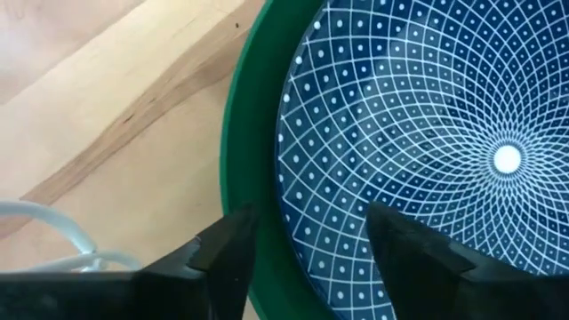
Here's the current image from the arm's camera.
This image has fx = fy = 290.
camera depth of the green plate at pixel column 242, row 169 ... 12 cm
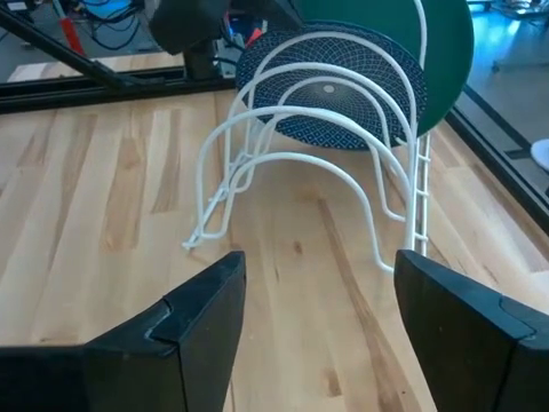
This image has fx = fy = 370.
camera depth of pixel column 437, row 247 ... 39 cm
